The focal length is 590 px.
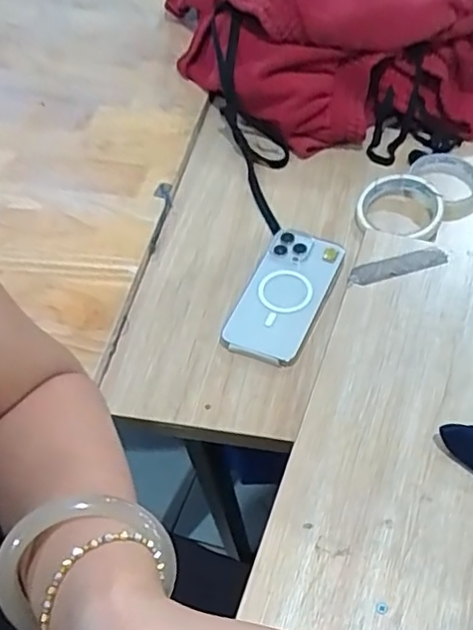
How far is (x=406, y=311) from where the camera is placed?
54.9cm

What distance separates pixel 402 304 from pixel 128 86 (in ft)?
1.598

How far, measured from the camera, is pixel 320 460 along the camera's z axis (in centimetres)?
46.0

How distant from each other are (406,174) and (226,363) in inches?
12.33

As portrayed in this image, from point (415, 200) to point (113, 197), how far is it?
337 millimetres

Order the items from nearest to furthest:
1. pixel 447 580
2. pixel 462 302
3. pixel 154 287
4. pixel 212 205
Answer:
pixel 447 580 < pixel 462 302 < pixel 154 287 < pixel 212 205

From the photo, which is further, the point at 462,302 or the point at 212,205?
the point at 212,205

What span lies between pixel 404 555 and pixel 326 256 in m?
0.340

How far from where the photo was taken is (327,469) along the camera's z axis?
454mm

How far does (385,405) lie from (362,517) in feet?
0.345

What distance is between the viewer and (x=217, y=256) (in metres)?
0.680

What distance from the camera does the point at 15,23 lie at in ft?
3.114

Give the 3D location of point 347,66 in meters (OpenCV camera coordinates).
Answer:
(0.137, -0.274, 0.759)

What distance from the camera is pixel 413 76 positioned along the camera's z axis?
30.13 inches

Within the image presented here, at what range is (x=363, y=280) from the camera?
0.583 metres

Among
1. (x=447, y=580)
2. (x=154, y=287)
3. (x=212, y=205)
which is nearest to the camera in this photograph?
(x=447, y=580)

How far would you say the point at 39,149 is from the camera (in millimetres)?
795

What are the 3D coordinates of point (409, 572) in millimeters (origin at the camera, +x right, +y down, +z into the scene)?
(128, 189, 392)

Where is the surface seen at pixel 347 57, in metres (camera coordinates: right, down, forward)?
(0.136, -0.282, 0.755)

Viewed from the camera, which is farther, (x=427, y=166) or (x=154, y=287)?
(x=427, y=166)

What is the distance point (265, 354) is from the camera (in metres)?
0.577

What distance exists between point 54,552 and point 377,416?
1.006ft
